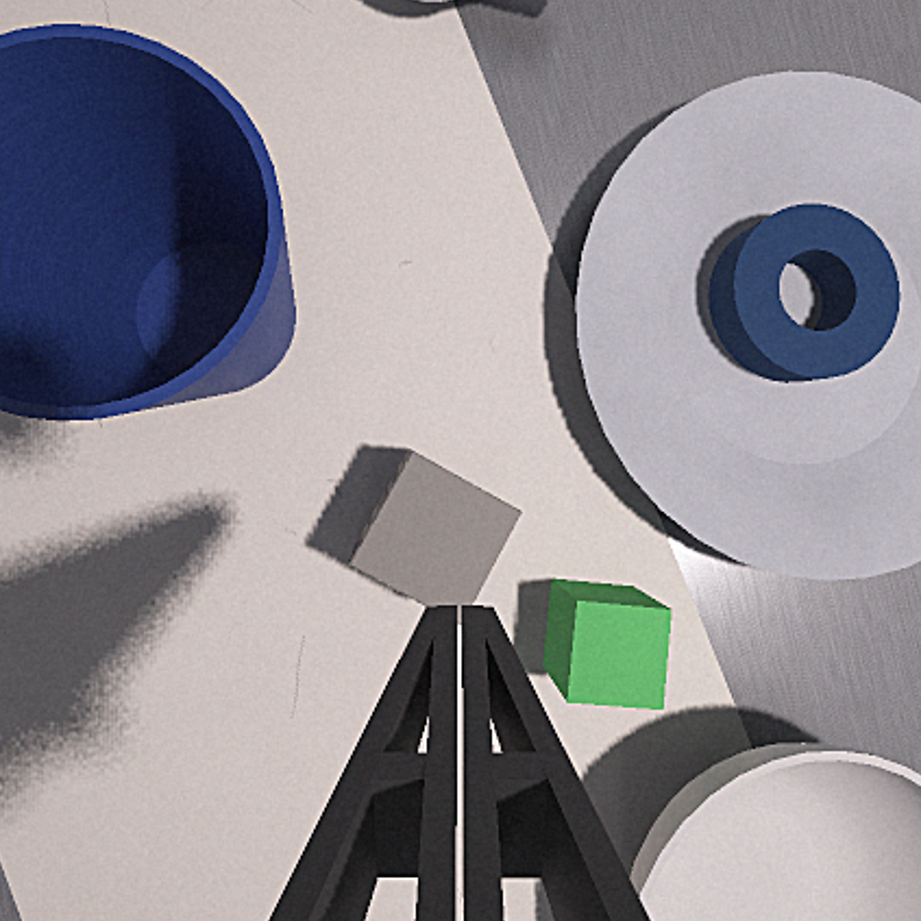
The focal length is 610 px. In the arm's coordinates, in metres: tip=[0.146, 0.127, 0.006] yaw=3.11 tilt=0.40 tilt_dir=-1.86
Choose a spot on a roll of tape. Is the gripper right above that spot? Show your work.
Roll of tape: at (841, 284)
Going straight down, the gripper lands at: (423, 528)
Offset right in the picture ≈ 0.169 m
Offset up in the picture ≈ 0.091 m
Picture right, in the arm's axes = (cos(yaw), sin(yaw)) = (cos(3.11), sin(3.11)) = (-1.000, 0.032)
Picture up, in the arm's axes = (-sin(yaw), cos(yaw)) = (-0.032, -1.000)
Move = offset right * picture right + offset up * picture up = 0.169 * (-1.000, 0.032) + 0.091 * (-0.032, -1.000) = (-0.172, -0.086) m
Target = tip + move = (0.146, 0.127) + (-0.172, -0.086) = (-0.026, 0.041) m
Distance to move = sqrt((-0.172)^2 + (-0.086)^2) = 0.192 m
Lined up (within 0.02 m)? 0.192 >= 0.02, so no
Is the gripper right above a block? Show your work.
Block: at (434, 534)
Going straight down, the gripper lands at: (423, 528)
Offset right in the picture ≈ 0.004 m
Offset up in the picture ≈ -0.002 m
Picture right, in the arm's axes = (cos(yaw), sin(yaw)) = (cos(3.11), sin(3.11)) = (-1.000, 0.032)
Picture up, in the arm's axes = (-sin(yaw), cos(yaw)) = (-0.032, -1.000)
Move = offset right * picture right + offset up * picture up = 0.004 * (-1.000, 0.032) + (-0.002) * (-0.032, -1.000) = (-0.004, 0.002) m
Target = tip + move = (0.146, 0.127) + (-0.004, 0.002) = (0.142, 0.129) m
Distance to move = sqrt((-0.004)^2 + 0.002^2) = 0.004 m
Lined up (within 0.02 m)? 0.004 < 0.02, so yes
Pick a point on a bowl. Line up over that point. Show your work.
Bowl: at (828, 889)
Going straight down, the gripper lands at: (423, 528)
Offset right in the picture ≈ 0.163 m
Offset up in the picture ≈ -0.148 m
Picture right, in the arm's axes = (cos(yaw), sin(yaw)) = (cos(3.11), sin(3.11)) = (-1.000, 0.032)
Picture up, in the arm's axes = (-sin(yaw), cos(yaw)) = (-0.032, -1.000)
Move = offset right * picture right + offset up * picture up = 0.163 * (-1.000, 0.032) + (-0.148) * (-0.032, -1.000) = (-0.158, 0.153) m
Target = tip + move = (0.146, 0.127) + (-0.158, 0.153) = (-0.012, 0.280) m
Distance to move = sqrt((-0.158)^2 + 0.153^2) = 0.220 m
Lined up before moving (within 0.02 m)? 0.220 >= 0.02, so no
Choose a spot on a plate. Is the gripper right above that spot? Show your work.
Plate: at (837, 440)
Going straight down, the gripper lands at: (423, 528)
Offset right in the picture ≈ 0.174 m
Offset up in the picture ≈ 0.029 m
Picture right, in the arm's axes = (cos(yaw), sin(yaw)) = (cos(3.11), sin(3.11)) = (-1.000, 0.032)
Picture up, in the arm's axes = (-sin(yaw), cos(yaw)) = (-0.032, -1.000)
Move = offset right * picture right + offset up * picture up = 0.174 * (-1.000, 0.032) + 0.029 * (-0.032, -1.000) = (-0.175, -0.023) m
Target = tip + move = (0.146, 0.127) + (-0.175, -0.023) = (-0.029, 0.104) m
Distance to move = sqrt((-0.175)^2 + (-0.023)^2) = 0.177 m
Lined up (within 0.02 m)? 0.177 >= 0.02, so no
